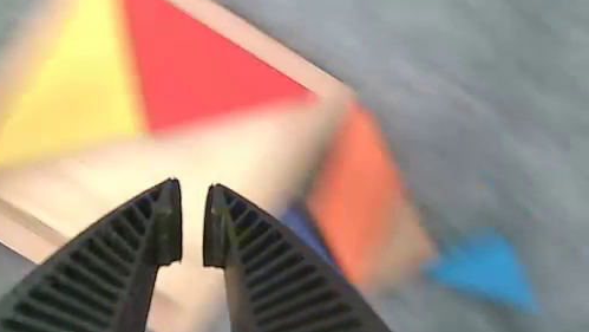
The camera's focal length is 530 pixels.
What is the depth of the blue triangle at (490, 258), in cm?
22.0
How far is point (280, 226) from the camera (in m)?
0.111
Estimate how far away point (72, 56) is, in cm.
21.2
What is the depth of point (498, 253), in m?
0.218
